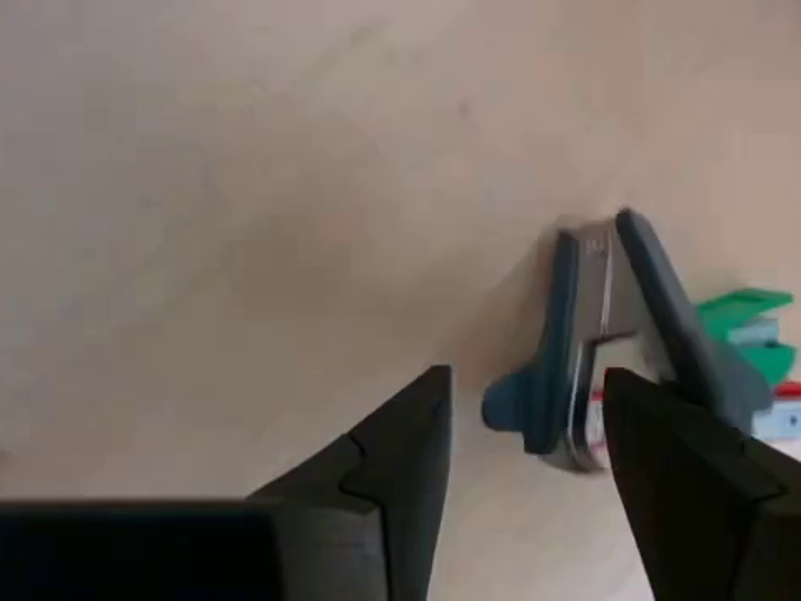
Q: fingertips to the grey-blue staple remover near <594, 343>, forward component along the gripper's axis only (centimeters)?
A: Estimated 1.2 centimeters.
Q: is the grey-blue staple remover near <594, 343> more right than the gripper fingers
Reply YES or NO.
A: YES
